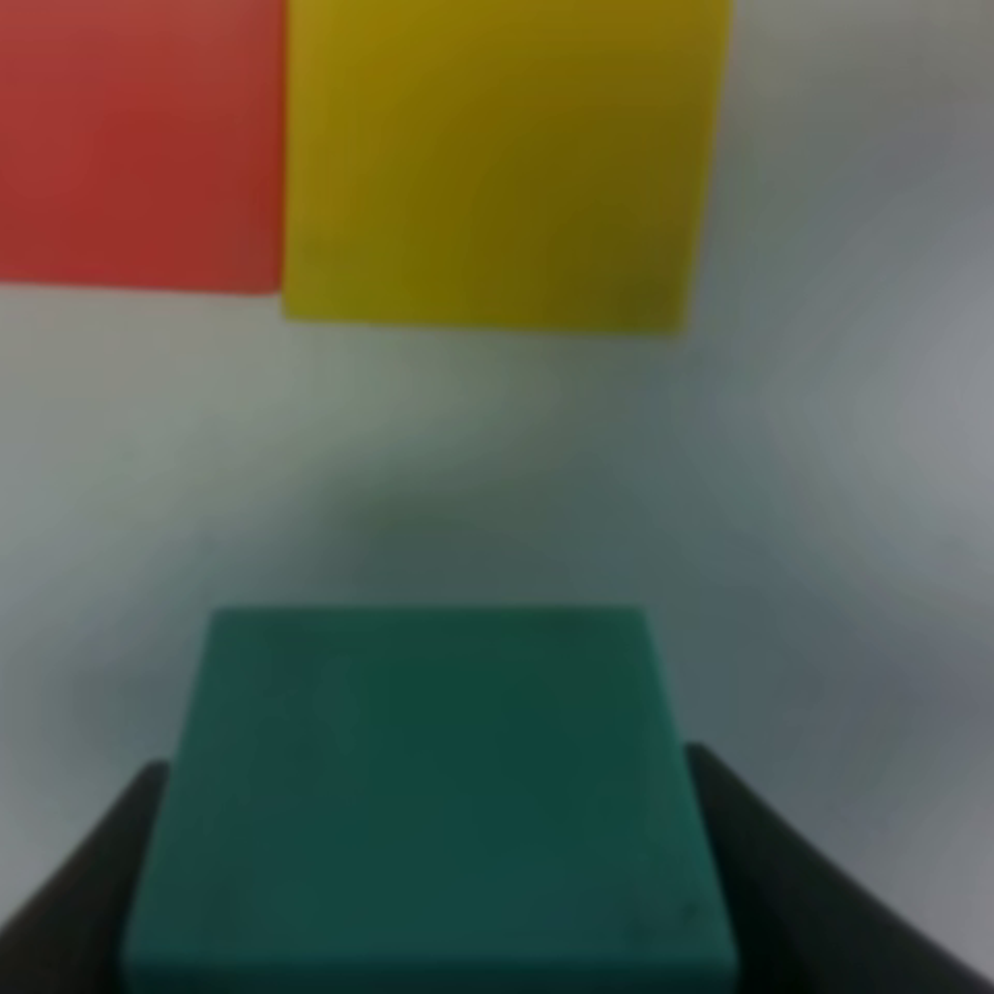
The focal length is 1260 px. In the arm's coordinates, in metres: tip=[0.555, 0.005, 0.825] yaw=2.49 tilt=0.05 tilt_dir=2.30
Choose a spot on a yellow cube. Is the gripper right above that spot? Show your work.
Yellow cube: pixel (504, 154)
Spot straight below the gripper: (353, 526)
Error right in the image ≈ 0.011 m
Error up in the image ≈ 0.058 m
Image right, in the arm's axes = (cos(yaw), sin(yaw)) = (cos(2.49), sin(2.49)) = (-0.795, 0.606)
Image up, in the arm's axes = (-sin(yaw), cos(yaw)) = (-0.606, -0.795)
Move = error right × image right + error up × image up = 0.011 × (-0.795, 0.606) + 0.058 × (-0.606, -0.795) = (-0.044, -0.039) m
New position = tip + move = (0.555, 0.005) + (-0.044, -0.039) = (0.511, -0.034) m
Length of the move = √((-0.044)² + (-0.039)²) = 0.059 m
Lined up (within 0.02 m)? 0.059 ≥ 0.02, so no
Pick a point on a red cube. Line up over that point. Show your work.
Red cube: pixel (71, 135)
Spot straight below the gripper: (353, 526)
Error right in the image ≈ -0.031 m
Error up in the image ≈ 0.058 m
Image right, in the arm's axes = (cos(yaw), sin(yaw)) = (cos(2.49), sin(2.49)) = (-0.795, 0.606)
Image up, in the arm's axes = (-sin(yaw), cos(yaw)) = (-0.606, -0.795)
Move = error right × image right + error up × image up = -0.031 × (-0.795, 0.606) + 0.058 × (-0.606, -0.795) = (-0.011, -0.065) m
New position = tip + move = (0.555, 0.005) + (-0.011, -0.065) = (0.544, -0.060) m
Length of the move = √((-0.011)² + (-0.065)²) = 0.066 m
Already lined up (within 0.02 m)? 0.066 ≥ 0.02, so no
